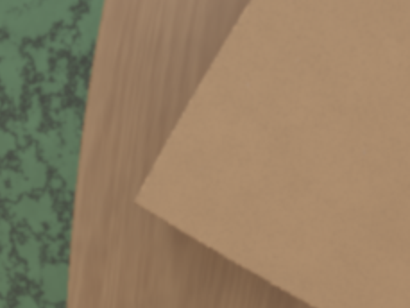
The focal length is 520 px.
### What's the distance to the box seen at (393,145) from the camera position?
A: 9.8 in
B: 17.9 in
A

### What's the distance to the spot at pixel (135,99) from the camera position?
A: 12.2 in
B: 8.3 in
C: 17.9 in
A

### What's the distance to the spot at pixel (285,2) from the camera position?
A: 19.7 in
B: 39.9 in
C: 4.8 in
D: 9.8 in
D

